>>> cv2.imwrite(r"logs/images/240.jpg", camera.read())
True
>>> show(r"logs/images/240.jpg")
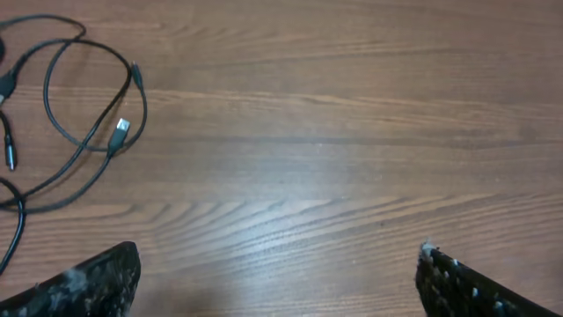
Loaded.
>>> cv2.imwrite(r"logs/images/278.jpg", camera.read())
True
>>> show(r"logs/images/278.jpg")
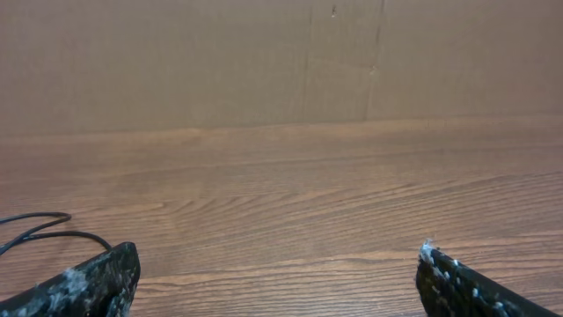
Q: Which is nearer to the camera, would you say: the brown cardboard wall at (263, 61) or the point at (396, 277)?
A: The point at (396, 277).
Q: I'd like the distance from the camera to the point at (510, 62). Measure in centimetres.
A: 65.3 cm.
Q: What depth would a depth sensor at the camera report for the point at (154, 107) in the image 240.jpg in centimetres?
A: 38.6 cm.
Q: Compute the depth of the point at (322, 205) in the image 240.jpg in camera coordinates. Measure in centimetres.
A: 38.0 cm.
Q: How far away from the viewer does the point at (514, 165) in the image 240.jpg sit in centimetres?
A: 46.0 cm.
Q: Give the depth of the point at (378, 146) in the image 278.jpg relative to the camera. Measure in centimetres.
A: 54.4 cm.
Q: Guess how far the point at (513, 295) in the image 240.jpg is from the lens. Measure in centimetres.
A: 6.4 cm.
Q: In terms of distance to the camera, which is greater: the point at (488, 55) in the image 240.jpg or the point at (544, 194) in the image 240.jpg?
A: The point at (488, 55) in the image 240.jpg.
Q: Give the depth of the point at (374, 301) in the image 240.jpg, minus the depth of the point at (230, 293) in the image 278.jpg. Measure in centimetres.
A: 7.9 cm.
